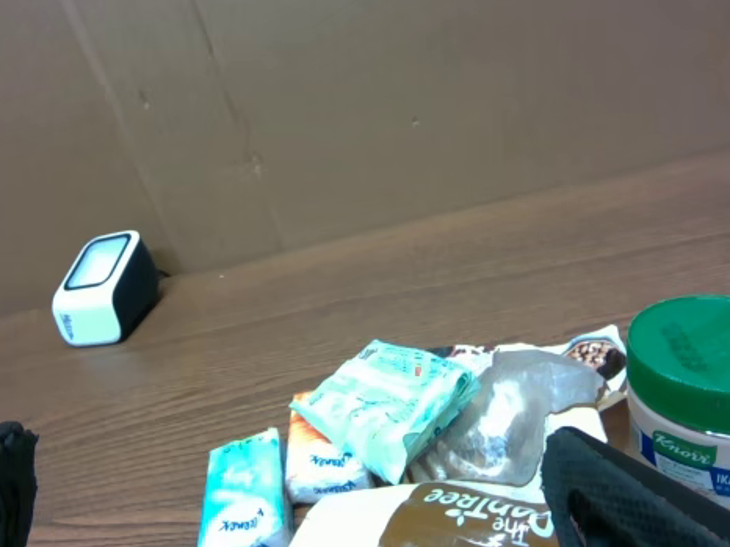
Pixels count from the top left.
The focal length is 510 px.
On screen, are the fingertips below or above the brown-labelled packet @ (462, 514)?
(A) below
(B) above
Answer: (B) above
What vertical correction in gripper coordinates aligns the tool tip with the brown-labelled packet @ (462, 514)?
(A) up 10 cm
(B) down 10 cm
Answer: (B) down 10 cm
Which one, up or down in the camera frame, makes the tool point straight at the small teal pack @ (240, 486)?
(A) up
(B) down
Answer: (B) down
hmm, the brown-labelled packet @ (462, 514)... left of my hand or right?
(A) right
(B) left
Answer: (A) right
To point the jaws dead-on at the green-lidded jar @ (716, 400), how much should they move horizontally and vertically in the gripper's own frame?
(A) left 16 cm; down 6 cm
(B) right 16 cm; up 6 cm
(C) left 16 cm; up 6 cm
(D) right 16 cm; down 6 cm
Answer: (D) right 16 cm; down 6 cm
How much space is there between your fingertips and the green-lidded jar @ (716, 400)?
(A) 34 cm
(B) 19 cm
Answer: (B) 19 cm
